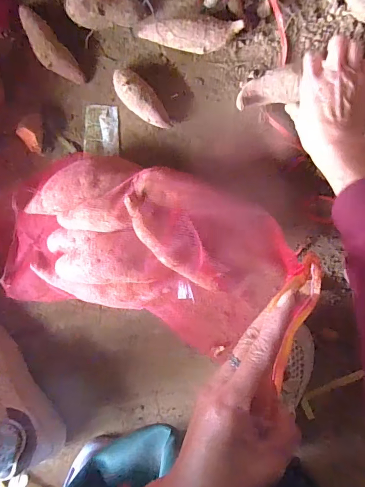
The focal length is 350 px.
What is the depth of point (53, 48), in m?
0.445
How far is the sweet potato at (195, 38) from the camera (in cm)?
43.7
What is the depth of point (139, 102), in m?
0.440
